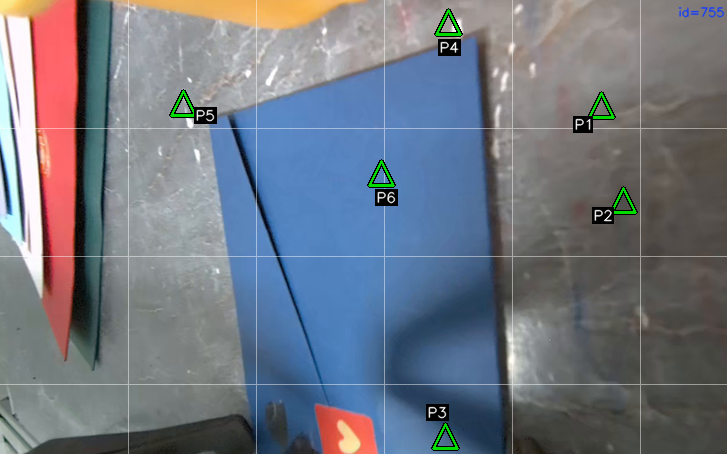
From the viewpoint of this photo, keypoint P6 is 10.6cm away.
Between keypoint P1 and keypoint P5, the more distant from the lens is keypoint P5.
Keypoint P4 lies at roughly 8.8cm from the camera.
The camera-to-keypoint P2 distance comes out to 6.9cm.
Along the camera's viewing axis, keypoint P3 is 10.4cm out.
